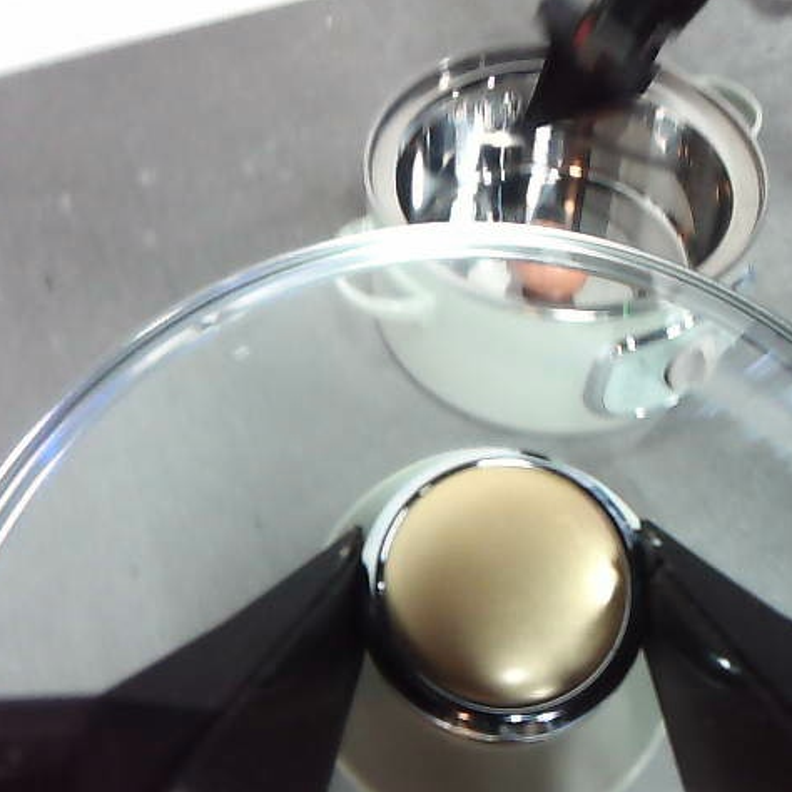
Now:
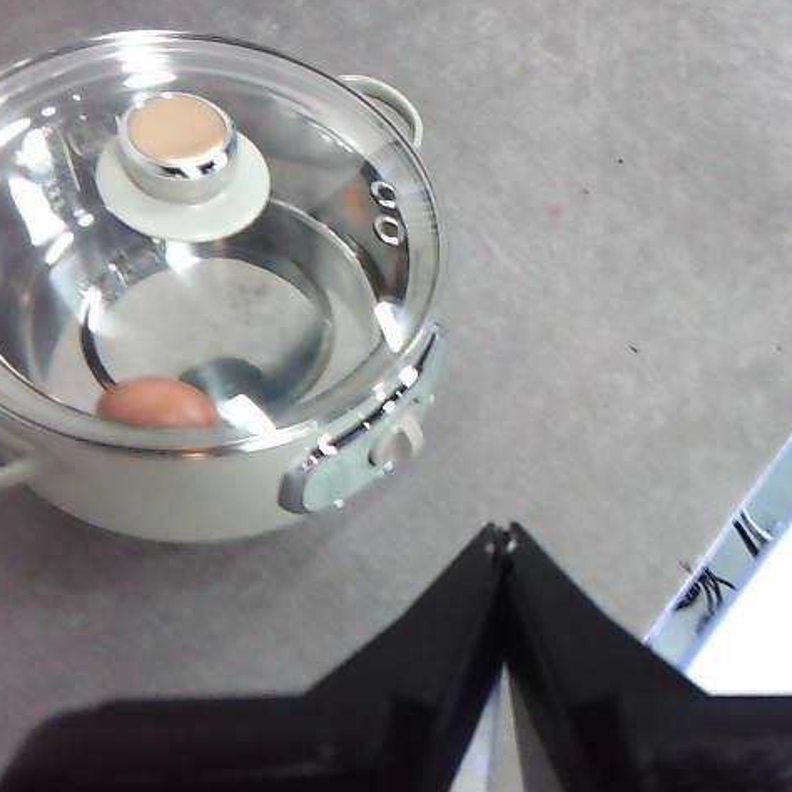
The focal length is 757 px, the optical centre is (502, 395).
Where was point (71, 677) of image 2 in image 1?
hidden
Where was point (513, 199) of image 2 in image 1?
out of view
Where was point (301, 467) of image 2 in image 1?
[608, 355]
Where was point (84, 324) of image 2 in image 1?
hidden
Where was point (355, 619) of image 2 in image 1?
hidden
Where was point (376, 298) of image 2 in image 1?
[692, 264]
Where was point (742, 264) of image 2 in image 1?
out of view
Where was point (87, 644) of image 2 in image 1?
hidden
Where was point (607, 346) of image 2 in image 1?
out of view
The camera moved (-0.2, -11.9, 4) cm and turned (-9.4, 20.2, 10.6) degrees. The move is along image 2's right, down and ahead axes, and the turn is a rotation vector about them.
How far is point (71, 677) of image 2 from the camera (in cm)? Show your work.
Match in image 1: hidden, so can't triangulate
Depth by eye: about 38.8 cm
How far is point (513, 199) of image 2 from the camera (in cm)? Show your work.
Match in image 1: out of view, so can't triangulate
Depth by eye: about 60.2 cm
